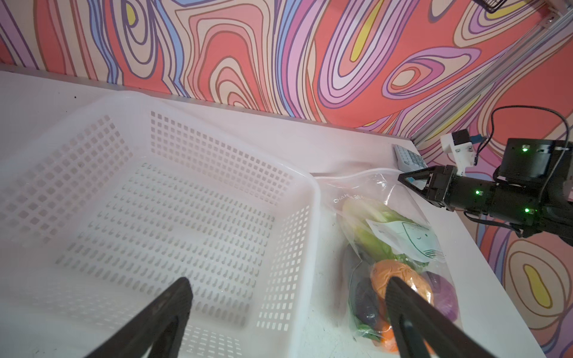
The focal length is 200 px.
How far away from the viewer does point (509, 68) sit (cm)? 58.9
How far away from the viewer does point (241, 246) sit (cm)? 34.9
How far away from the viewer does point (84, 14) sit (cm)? 35.5
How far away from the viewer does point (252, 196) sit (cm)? 40.2
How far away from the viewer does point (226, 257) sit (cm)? 32.9
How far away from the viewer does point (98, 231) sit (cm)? 28.5
